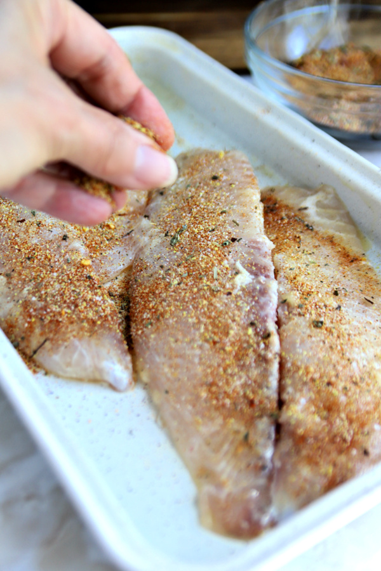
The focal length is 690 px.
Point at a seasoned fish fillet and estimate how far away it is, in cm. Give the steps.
Position in the image: (213, 334)
Edge pixels: (197, 150), (232, 534)
Apparent span = sqrt((232 - 197)^2 + (534 - 150)^2) = 386 px
Physical span ≈ 16.0 cm
Distance from the camera = focal length * physical span / apparent span = 690 * 16.0 / 386 = 28.6 cm
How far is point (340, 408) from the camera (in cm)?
26.1
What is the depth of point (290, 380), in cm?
27.0
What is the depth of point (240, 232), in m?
0.315
